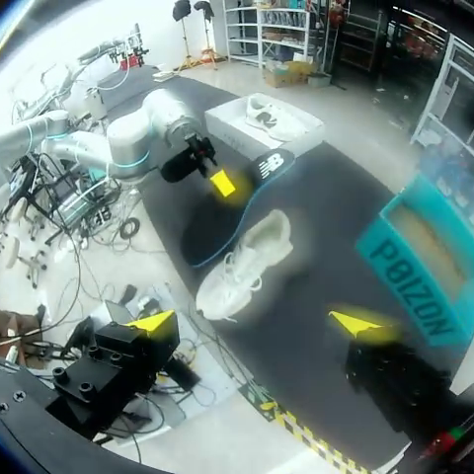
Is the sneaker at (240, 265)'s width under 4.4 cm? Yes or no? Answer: No
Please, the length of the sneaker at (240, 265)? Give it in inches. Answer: around 11 in
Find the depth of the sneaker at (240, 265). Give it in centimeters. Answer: That's 41 cm.
